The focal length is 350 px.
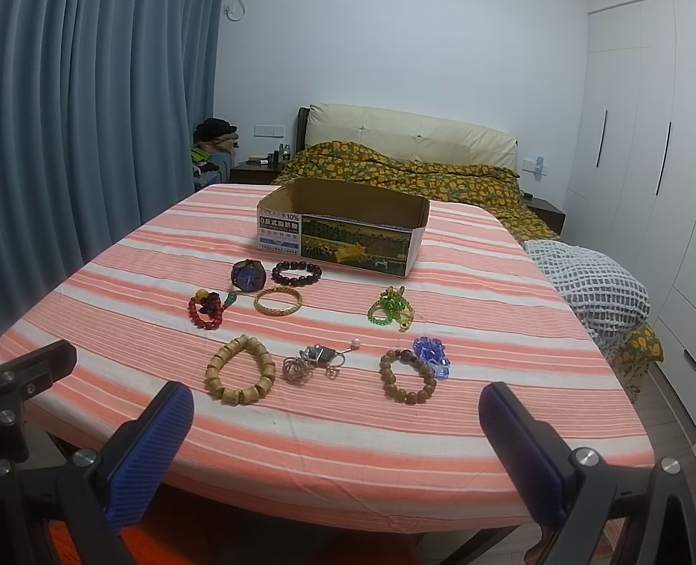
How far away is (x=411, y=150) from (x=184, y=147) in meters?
1.624

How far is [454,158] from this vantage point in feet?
8.019

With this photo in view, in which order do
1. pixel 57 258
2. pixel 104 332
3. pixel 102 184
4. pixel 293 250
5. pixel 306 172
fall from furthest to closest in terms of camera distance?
1. pixel 306 172
2. pixel 102 184
3. pixel 57 258
4. pixel 293 250
5. pixel 104 332

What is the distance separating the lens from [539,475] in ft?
0.240

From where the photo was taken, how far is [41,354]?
4.24 inches

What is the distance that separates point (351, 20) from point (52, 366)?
292.4 centimetres

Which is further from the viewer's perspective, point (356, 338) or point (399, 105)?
point (399, 105)

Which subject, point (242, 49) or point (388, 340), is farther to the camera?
point (242, 49)

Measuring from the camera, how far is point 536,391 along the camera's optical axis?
0.358 meters

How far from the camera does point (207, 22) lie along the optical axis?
200.8 centimetres

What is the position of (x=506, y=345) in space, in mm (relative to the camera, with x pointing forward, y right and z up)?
(433, 217, -86)

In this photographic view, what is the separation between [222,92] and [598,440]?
10.389 ft

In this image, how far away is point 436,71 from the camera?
7.533 ft

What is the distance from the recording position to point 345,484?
0.829ft

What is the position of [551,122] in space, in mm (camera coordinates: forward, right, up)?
(2369, 1765, 1362)

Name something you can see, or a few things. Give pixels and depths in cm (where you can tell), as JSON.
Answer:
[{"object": "silver chain", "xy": [313, 363]}, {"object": "knitted blanket", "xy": [595, 286], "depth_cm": 88.2}, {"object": "gold bangle", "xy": [278, 301]}, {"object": "tan wooden bracelet", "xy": [240, 367]}, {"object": "open cardboard box", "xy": [341, 235], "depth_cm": 57.0}, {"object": "striped table", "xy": [398, 444], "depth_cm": 29.3}]

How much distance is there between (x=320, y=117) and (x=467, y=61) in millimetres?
1279

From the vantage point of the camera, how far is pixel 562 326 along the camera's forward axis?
1.570 ft
